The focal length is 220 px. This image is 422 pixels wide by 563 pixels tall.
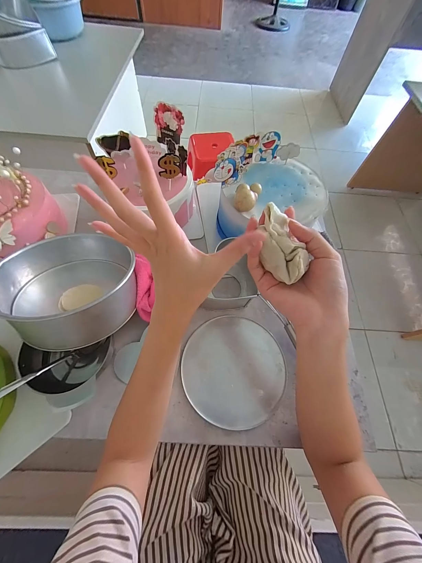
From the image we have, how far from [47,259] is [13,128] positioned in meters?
1.061

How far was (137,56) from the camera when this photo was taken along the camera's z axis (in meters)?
1.841

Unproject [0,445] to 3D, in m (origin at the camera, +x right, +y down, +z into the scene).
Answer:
(-0.291, 0.227, 0.302)

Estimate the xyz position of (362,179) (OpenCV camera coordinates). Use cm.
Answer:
(88.8, -59.6, 127.7)

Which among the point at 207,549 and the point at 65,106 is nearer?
the point at 207,549

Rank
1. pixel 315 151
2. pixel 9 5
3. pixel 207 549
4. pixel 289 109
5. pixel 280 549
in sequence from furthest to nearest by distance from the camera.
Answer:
pixel 289 109, pixel 315 151, pixel 9 5, pixel 207 549, pixel 280 549

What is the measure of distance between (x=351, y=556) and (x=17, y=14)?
1605mm

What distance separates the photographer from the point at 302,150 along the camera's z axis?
1.481 metres

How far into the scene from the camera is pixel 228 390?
35.5 cm

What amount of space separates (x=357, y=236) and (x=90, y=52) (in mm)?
1699

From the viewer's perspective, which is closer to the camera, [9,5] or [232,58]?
[9,5]

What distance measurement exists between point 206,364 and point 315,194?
1.206 ft

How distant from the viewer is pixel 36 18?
814 millimetres

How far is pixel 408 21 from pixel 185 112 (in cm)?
150.3

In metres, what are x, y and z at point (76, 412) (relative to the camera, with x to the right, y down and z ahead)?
(-0.201, 0.196, 0.326)

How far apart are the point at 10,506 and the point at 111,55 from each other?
184.2 cm

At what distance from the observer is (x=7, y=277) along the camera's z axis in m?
0.317

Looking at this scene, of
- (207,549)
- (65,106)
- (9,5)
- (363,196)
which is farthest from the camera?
(363,196)

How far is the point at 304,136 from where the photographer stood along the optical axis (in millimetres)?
1505

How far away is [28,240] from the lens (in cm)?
38.2

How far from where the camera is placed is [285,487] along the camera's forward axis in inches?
13.16

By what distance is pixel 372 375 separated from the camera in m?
0.828

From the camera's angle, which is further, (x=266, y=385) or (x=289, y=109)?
(x=289, y=109)
